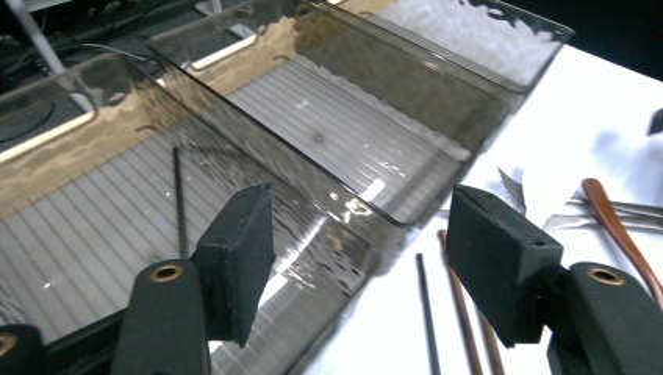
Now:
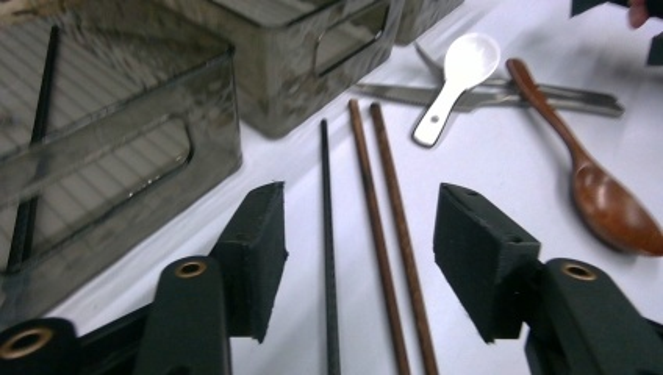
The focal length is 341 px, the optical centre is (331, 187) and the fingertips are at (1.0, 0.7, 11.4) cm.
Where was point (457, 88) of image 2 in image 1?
[540, 217]
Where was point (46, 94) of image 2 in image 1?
[182, 228]
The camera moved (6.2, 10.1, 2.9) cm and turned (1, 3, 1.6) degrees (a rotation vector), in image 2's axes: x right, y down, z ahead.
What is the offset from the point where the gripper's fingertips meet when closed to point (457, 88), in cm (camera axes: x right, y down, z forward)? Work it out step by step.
In image 1: (540, 217)
Lens distortion: small
Without the rotation = (540, 217) rotated by (-1, -3, -1.6) degrees = (517, 217)
Parallax in y = 217 − 88 = 129 px
Pixels from centre = 217 − 187 = 30 px
Depth = (focal length × move down − pixels from centre × move ahead) ÷ parallax = (341 × 10.1 − 30 × 2.9) ÷ 129 = (3444.1 − 87) ÷ 129 = 3357.1 ÷ 129 = 26.0 cm
Right of the camera = (x − centre x) × depth ÷ focal length = (457 − 331) × 26.0 ÷ 341 = 9.6 cm
Down from the camera = (y − centre y) × depth ÷ focal length = (88 − 187) × 26.0 ÷ 341 = -7.5 cm
Offset = (right, down, depth) − fingertips = (9.6, -7.5, 26.0) − (1.0, 0.7, 11.4) = (8.6, -8.2, 14.6) cm
Between the fingers? no
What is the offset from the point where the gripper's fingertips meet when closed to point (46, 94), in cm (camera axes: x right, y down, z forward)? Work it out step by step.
In image 1: (182, 228)
Lens distortion: small
Without the rotation = (182, 228) rotated by (-1, -3, -1.6) degrees = (161, 240)
Parallax in y = 240 − 94 = 146 px
Pixels from centre = 240 − 187 = 53 px
Depth = (focal length × move down − pixels from centre × move ahead) ÷ parallax = (341 × 10.1 − 53 × 2.9) ÷ 146 = (3444.1 − 153.7) ÷ 146 = 3290.4 ÷ 146 = 22.5 cm
Right of the camera ≈ -19.1 cm
Down from the camera ≈ -6.2 cm
Offset = (right, down, depth) − fingertips = (-19.1, -6.2, 22.5) − (1.0, 0.7, 11.4) = (-20.1, -6.9, 11.1) cm
Between the fingers? no
